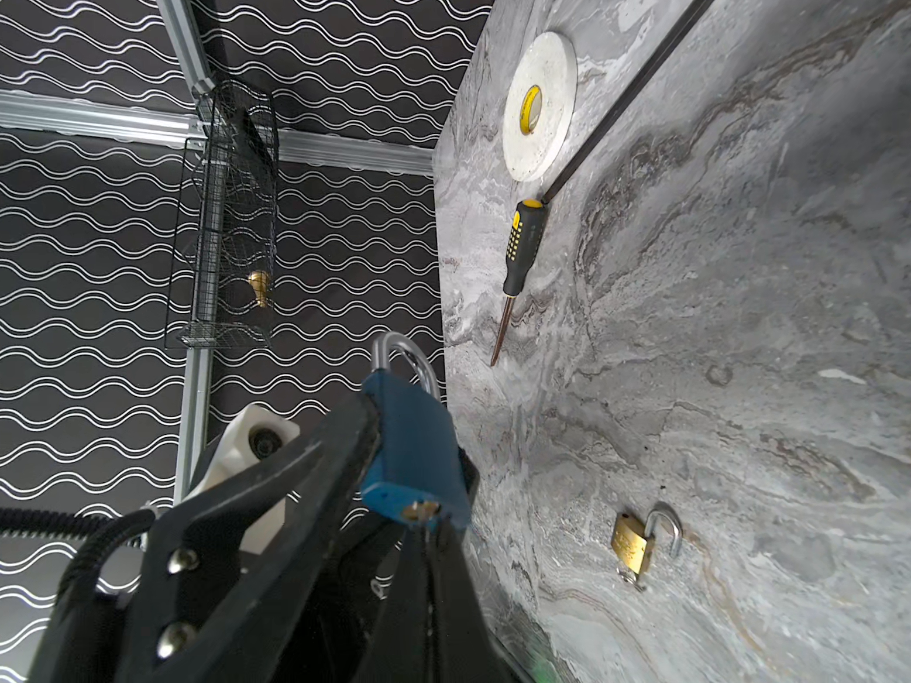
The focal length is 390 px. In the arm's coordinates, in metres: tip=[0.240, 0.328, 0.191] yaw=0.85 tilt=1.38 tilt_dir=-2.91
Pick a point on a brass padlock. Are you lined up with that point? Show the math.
Brass padlock: pixel (633, 546)
Where the gripper would land if it went straight down: (426, 546)
Error right in the image ≈ -0.131 m, after correcting for the viewing angle (in raw pixels, the point is right of the landing spot)
Error up in the image ≈ -0.062 m
Image right, in the arm's axes = (cos(yaw), sin(yaw)) = (cos(0.85), sin(0.85)) = (0.660, 0.751)
Image up, in the arm's axes = (-sin(yaw), cos(yaw)) = (-0.751, 0.660)
Move = error right · image right + error up · image up = -0.131 · (0.660, 0.751) + (-0.062) · (-0.751, 0.660) = (-0.040, -0.139) m
Goal = tip + move = (0.240, 0.328) + (-0.040, -0.139) = (0.200, 0.189) m
Distance to move = √((-0.040)² + (-0.139)²) = 0.145 m
Lined up (within 0.02 m)? 0.145 ≥ 0.02, so no
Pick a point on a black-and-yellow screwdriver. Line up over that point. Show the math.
Black-and-yellow screwdriver: pixel (521, 249)
Where the gripper would land if it went straight down: (426, 546)
Error right in the image ≈ -0.230 m, after correcting for the viewing angle (in raw pixels, the point is right of the landing spot)
Error up in the image ≈ 0.152 m
Image right, in the arm's axes = (cos(yaw), sin(yaw)) = (cos(0.85), sin(0.85)) = (0.660, 0.751)
Image up, in the arm's axes = (-sin(yaw), cos(yaw)) = (-0.751, 0.660)
Move = error right · image right + error up · image up = -0.230 · (0.660, 0.751) + 0.152 · (-0.751, 0.660) = (-0.266, -0.072) m
Goal = tip + move = (0.240, 0.328) + (-0.266, -0.072) = (-0.026, 0.256) m
Distance to move = √((-0.266)² + (-0.072)²) = 0.276 m
Lined up already (within 0.02 m)? 0.276 ≥ 0.02, so no
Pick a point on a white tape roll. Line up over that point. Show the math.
White tape roll: pixel (548, 60)
Where the gripper would land if it went straight down: (426, 546)
Error right in the image ≈ -0.183 m, after correcting for the viewing angle (in raw pixels, the point is right of the landing spot)
Error up in the image ≈ 0.301 m
Image right, in the arm's axes = (cos(yaw), sin(yaw)) = (cos(0.85), sin(0.85)) = (0.660, 0.751)
Image up, in the arm's axes = (-sin(yaw), cos(yaw)) = (-0.751, 0.660)
Move = error right · image right + error up · image up = -0.183 · (0.660, 0.751) + 0.301 · (-0.751, 0.660) = (-0.347, 0.061) m
Goal = tip + move = (0.240, 0.328) + (-0.347, 0.061) = (-0.107, 0.389) m
Distance to move = √((-0.347)² + 0.061²) = 0.352 m
Lined up already (within 0.02 m)? 0.352 ≥ 0.02, so no
